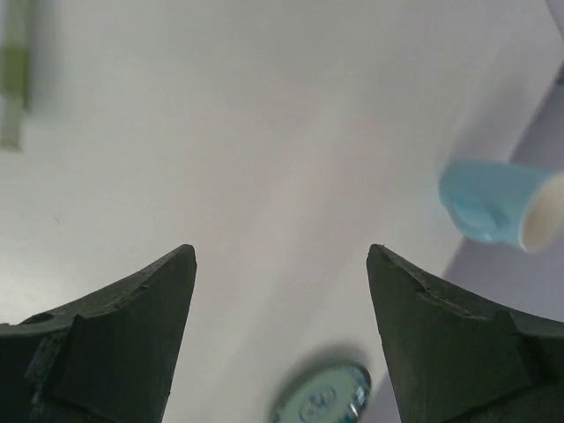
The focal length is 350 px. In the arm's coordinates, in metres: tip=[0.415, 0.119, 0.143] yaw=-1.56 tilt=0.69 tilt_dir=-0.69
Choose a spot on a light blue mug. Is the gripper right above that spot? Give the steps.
Light blue mug: pixel (498, 202)
Spot straight below the gripper: (195, 173)
Gap right in the picture ≈ 0.274 m
Gap up in the picture ≈ -0.045 m
Picture right, in the arm's axes = (cos(yaw), sin(yaw)) = (cos(-1.56), sin(-1.56)) = (0.011, -1.000)
Picture up, in the arm's axes = (-sin(yaw), cos(yaw)) = (1.000, 0.011)
Move = gap right × picture right + gap up × picture up = 0.274 × (0.011, -1.000) + (-0.045) × (1.000, 0.011) = (-0.042, -0.274) m
Target = tip + move = (0.415, 0.119) + (-0.042, -0.274) = (0.373, -0.155) m
Length of the move = √((-0.042)² + (-0.274)²) = 0.277 m
Lined up (within 0.02 m)? 0.277 ≥ 0.02, so no
